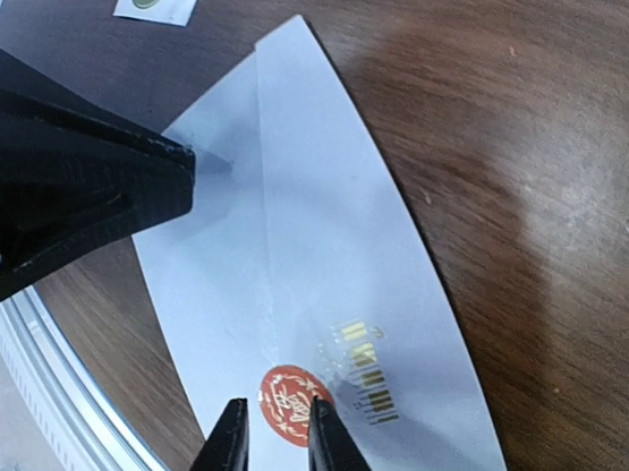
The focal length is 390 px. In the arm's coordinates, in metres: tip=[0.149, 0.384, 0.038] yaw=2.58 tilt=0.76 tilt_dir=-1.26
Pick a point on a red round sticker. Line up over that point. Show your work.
Red round sticker: pixel (290, 387)
Going straight down, the gripper lands at: (324, 388)
Error right in the picture ≈ -0.013 m
Error up in the picture ≈ -0.002 m
Picture right, in the arm's axes = (cos(yaw), sin(yaw)) = (cos(2.58), sin(2.58)) = (-0.846, 0.533)
Picture up, in the arm's axes = (-sin(yaw), cos(yaw)) = (-0.533, -0.846)
Move = error right × picture right + error up × picture up = -0.013 × (-0.846, 0.533) + (-0.002) × (-0.533, -0.846) = (0.012, -0.005) m
Target = tip + move = (0.149, 0.384) + (0.012, -0.005) = (0.161, 0.379) m
Length of the move = √(0.012² + (-0.005)²) = 0.013 m
Lined up before moving (within 0.02 m)? 0.013 < 0.02, so yes
